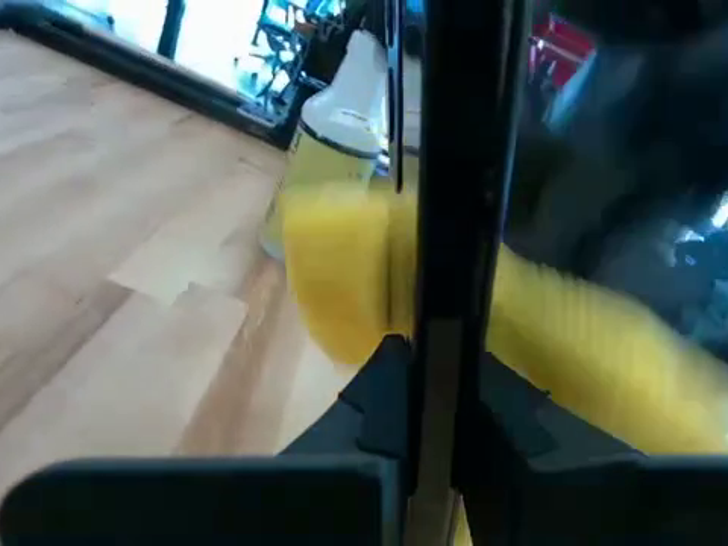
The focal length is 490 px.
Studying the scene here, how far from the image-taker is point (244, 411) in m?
0.278

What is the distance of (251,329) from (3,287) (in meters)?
0.142

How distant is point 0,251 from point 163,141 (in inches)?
10.08

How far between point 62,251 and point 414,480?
328 mm

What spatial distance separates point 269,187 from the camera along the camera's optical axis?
0.541 metres

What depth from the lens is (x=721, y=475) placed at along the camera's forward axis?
0.111ft

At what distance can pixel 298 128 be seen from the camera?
38.2 centimetres

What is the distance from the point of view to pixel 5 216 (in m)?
0.338

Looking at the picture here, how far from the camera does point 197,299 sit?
0.343 metres

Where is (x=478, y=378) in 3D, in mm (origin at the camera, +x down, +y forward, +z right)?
(17, 80, 19)

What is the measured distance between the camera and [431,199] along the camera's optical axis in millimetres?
66

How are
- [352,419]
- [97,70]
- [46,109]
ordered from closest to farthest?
[352,419] → [46,109] → [97,70]

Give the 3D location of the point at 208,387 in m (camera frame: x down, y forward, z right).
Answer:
(0.065, 0.283, -0.089)

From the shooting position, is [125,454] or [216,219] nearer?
[125,454]

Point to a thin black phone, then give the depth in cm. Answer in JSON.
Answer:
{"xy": [452, 226], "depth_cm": 6.7}

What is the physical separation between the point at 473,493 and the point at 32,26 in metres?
0.776

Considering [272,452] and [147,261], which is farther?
[147,261]

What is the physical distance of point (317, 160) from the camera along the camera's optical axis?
1.238ft
